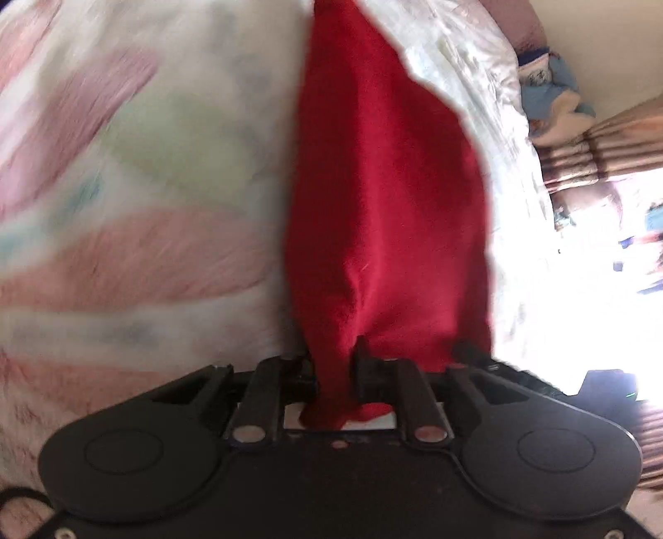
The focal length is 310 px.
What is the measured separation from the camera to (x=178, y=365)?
9.7cm

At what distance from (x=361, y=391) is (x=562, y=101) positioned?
218.3 centimetres

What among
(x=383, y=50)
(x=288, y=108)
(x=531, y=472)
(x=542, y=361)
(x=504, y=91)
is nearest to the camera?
(x=531, y=472)

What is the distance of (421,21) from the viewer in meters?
0.51

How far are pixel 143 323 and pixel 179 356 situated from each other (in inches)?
0.72

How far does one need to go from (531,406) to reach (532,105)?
77.75 inches

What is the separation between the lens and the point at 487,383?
8.2 cm

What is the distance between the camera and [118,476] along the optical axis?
0.122 feet

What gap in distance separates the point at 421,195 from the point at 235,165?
0.14 m

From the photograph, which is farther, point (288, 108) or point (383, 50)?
point (383, 50)

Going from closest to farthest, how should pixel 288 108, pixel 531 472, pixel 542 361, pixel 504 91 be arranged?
pixel 531 472 → pixel 288 108 → pixel 542 361 → pixel 504 91

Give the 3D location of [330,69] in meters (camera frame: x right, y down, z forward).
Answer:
(-0.006, -0.131, 0.170)

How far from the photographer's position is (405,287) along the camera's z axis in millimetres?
187

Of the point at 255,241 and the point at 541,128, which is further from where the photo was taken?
the point at 541,128

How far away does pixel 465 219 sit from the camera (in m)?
0.25

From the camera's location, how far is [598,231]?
1494mm

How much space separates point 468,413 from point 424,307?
0.424 feet

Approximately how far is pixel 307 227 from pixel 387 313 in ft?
0.23

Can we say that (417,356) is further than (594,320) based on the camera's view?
No

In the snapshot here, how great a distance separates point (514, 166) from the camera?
607 millimetres

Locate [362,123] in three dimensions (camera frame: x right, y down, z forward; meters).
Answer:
(0.013, -0.083, 0.159)

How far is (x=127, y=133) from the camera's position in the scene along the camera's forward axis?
0.10m

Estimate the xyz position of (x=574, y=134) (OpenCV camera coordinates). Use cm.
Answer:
(143.2, -82.3, 132.3)
